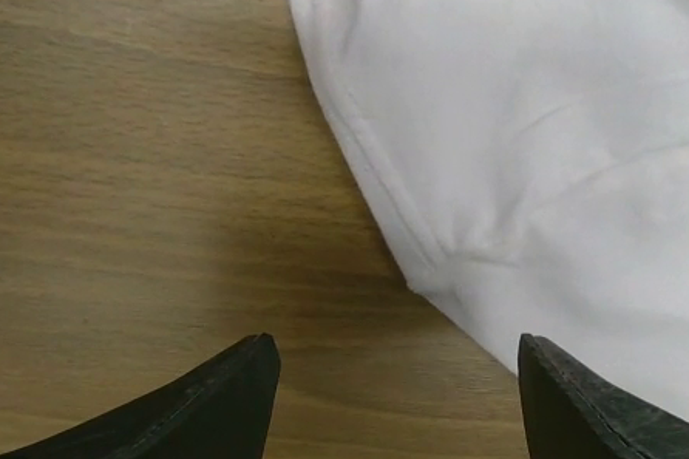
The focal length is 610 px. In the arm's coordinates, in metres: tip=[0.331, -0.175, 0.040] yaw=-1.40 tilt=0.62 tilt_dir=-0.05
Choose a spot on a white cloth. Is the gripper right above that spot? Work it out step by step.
White cloth: pixel (620, 119)
Going straight down, the gripper lands at: (386, 314)
Gap right in the picture ≈ 0.065 m
Gap up in the picture ≈ 0.054 m
Picture right, in the arm's axes = (cos(yaw), sin(yaw)) = (cos(-1.40), sin(-1.40)) = (0.170, -0.985)
Picture up, in the arm's axes = (-sin(yaw), cos(yaw)) = (0.985, 0.170)
Move = gap right × picture right + gap up × picture up = 0.065 × (0.170, -0.985) + 0.054 × (0.985, 0.170) = (0.064, -0.055) m
Target = tip + move = (0.331, -0.175) + (0.064, -0.055) = (0.395, -0.230) m
Distance to move = √(0.064² + (-0.055)²) = 0.084 m
Lined up (within 0.02 m)? 0.084 ≥ 0.02, so no
